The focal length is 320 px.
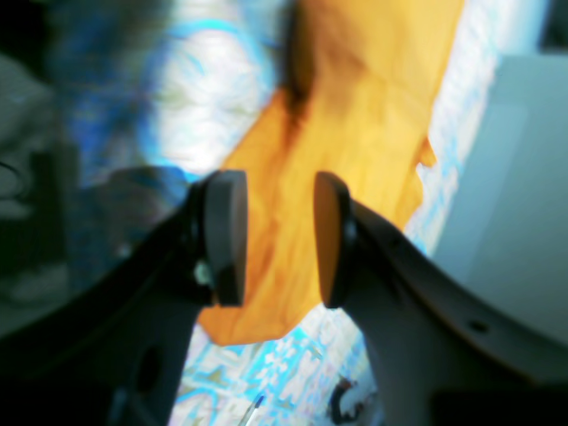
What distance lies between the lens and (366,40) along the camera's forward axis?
9.92 inches

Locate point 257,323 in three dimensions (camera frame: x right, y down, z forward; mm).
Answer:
(-23, 94, 275)

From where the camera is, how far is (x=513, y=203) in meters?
0.722

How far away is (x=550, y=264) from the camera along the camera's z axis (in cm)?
69.2

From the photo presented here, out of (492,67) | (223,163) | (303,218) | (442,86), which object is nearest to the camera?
(223,163)

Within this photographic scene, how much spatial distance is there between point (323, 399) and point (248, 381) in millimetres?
253

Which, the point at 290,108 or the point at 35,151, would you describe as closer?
the point at 290,108

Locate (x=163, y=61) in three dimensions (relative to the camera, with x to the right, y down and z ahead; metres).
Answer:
(-0.057, -0.071, 0.150)

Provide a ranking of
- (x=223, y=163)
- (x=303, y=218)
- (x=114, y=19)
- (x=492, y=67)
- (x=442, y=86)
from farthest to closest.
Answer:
(x=492, y=67), (x=442, y=86), (x=303, y=218), (x=223, y=163), (x=114, y=19)

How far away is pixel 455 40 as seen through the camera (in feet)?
1.397

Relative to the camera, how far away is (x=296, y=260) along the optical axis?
28.4 cm

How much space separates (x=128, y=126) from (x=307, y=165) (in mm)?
130

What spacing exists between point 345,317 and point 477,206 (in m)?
0.495

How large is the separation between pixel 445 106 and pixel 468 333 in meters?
0.519

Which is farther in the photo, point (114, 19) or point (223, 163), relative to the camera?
point (223, 163)

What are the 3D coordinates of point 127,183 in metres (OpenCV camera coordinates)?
(-0.085, -0.016, 0.172)

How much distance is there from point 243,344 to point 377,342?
0.702ft

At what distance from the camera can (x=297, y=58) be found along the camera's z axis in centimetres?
21.0

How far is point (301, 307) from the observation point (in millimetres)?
330

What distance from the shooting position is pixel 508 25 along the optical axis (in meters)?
0.619

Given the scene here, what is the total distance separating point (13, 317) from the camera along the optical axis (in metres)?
0.836

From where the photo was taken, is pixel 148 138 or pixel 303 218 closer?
pixel 148 138

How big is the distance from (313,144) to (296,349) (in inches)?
9.40
